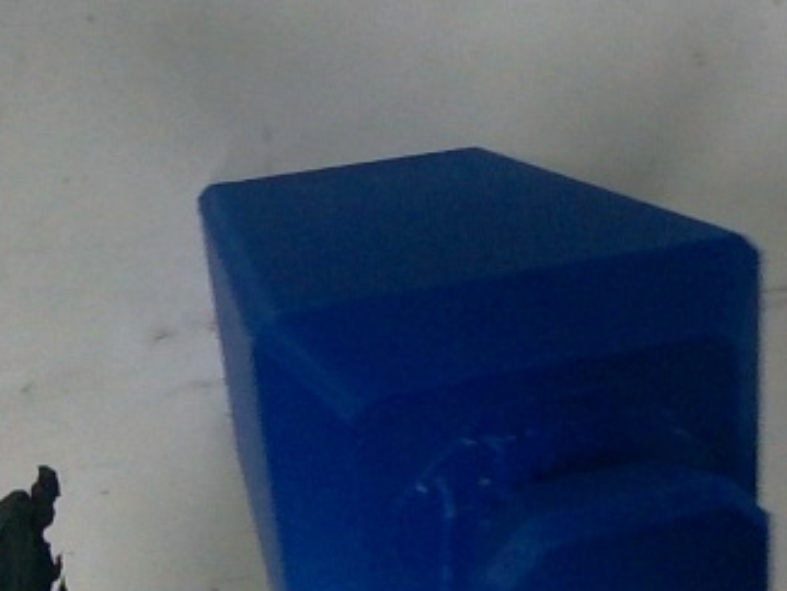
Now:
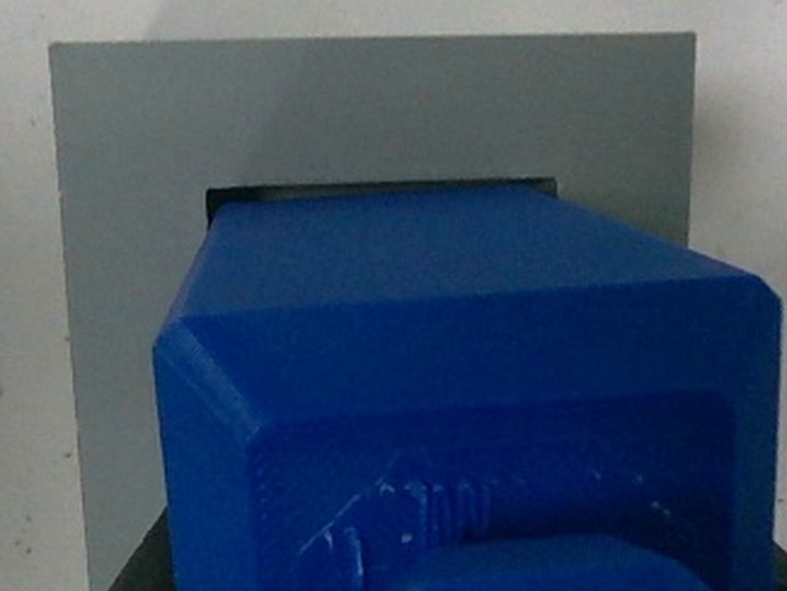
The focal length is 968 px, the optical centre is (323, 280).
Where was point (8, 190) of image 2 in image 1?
out of view
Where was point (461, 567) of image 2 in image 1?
on the gripper
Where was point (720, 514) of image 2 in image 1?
on the gripper
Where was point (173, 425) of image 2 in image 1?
on the gripper
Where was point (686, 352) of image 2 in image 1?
on the gripper
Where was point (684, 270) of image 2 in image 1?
on the gripper
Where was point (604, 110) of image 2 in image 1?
out of view
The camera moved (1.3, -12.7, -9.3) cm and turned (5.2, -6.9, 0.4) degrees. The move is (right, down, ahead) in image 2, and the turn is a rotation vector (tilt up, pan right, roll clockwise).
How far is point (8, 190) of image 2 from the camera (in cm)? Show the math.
Match in image 1: out of view, so can't triangulate
Depth ≈ 21.3 cm
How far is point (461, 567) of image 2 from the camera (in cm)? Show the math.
Match in image 1: it moves with the camera, so can't triangulate
Depth ≈ 6.2 cm
